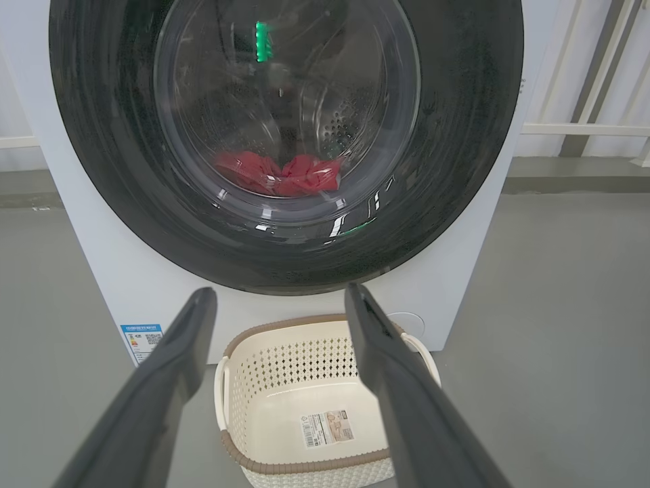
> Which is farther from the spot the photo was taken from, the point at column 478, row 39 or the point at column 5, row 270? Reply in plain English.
The point at column 5, row 270 is further.
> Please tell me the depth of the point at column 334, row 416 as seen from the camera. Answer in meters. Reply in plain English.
0.536 m or so.
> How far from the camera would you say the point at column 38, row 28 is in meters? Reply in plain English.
It's about 0.284 m away.
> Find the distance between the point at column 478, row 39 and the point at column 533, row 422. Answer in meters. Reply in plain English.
Somewhere around 0.566 m.
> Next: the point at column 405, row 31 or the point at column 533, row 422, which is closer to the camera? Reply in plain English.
It looks like the point at column 405, row 31 is nearer.
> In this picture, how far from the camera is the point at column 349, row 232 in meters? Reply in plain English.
The depth is 0.434 m.
